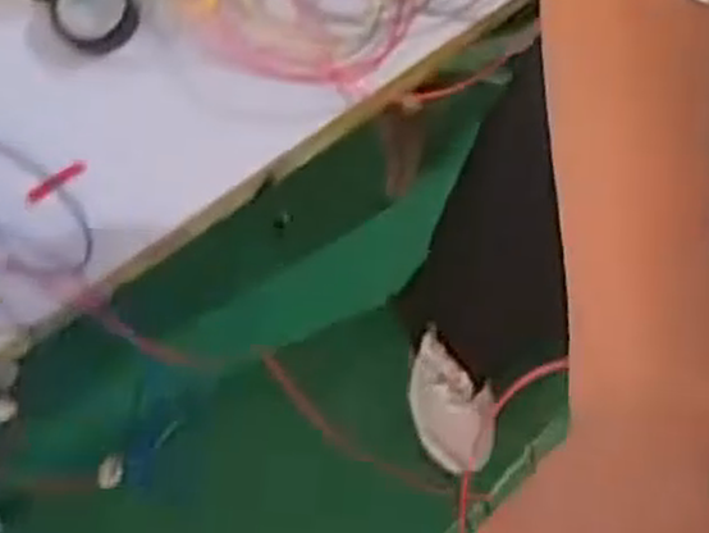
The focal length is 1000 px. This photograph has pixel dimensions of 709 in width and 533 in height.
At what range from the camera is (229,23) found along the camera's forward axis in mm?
654

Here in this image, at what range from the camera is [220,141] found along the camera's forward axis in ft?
2.169

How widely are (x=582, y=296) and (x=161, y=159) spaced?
1.193 ft

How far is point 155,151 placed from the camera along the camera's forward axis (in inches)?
25.90

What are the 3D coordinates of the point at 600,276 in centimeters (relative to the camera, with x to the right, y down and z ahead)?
(9.2, 0.3, 37.6)

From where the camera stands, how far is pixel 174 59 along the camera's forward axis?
2.133 feet

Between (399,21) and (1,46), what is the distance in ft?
0.863

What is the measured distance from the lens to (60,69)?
2.094ft

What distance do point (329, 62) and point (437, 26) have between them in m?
0.075

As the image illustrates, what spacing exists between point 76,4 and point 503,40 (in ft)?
0.929

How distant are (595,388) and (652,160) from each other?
3.49 inches

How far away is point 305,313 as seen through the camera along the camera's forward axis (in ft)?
4.387

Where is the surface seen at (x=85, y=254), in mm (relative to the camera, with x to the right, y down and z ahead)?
(-169, -8, 630)

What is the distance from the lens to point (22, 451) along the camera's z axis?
1.214 m

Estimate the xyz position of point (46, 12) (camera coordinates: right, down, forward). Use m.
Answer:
(-0.201, -0.166, 0.642)

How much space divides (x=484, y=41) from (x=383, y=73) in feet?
0.241

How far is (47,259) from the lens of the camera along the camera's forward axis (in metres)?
0.626

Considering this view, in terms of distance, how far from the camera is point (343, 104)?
645mm
